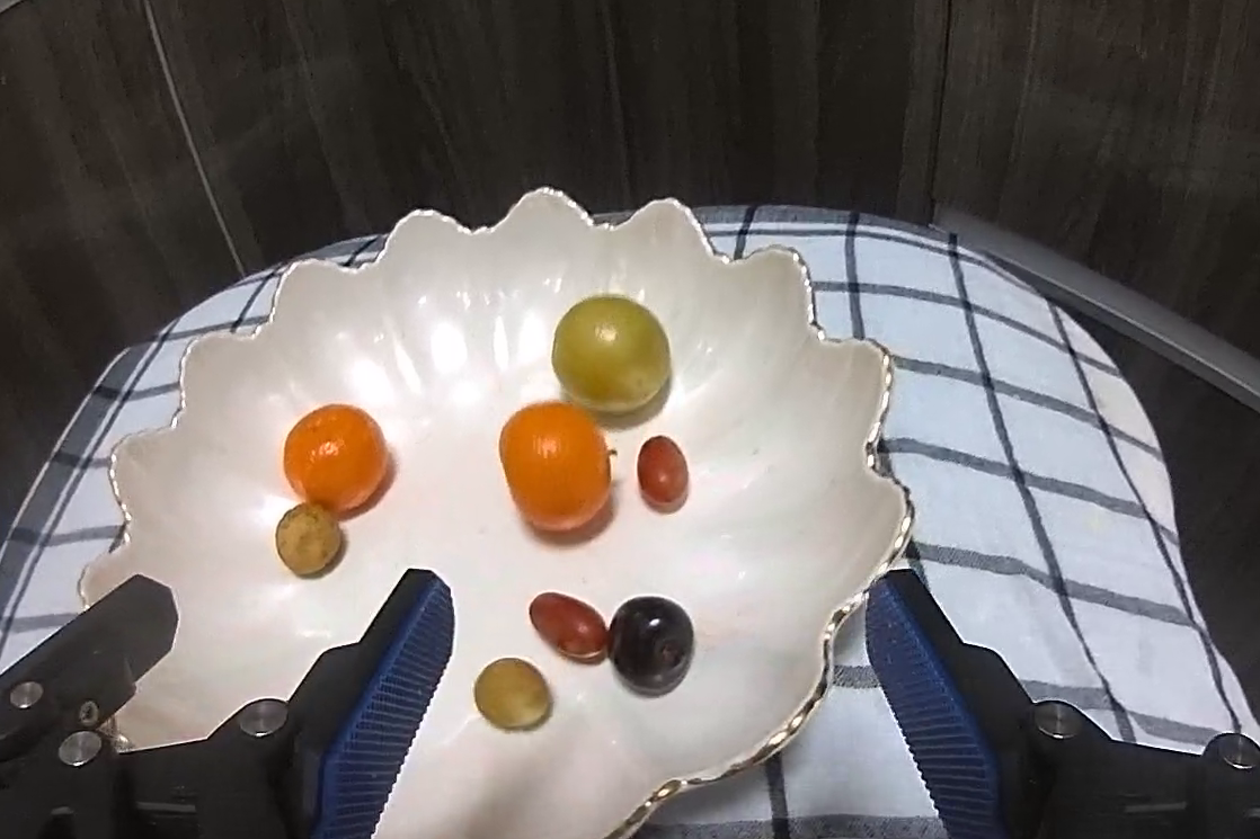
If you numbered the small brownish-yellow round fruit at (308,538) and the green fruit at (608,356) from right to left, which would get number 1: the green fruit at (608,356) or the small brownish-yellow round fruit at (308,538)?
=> the green fruit
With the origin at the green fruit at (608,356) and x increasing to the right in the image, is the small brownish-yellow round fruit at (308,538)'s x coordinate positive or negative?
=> negative
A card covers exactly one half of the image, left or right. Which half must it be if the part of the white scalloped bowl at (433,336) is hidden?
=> left
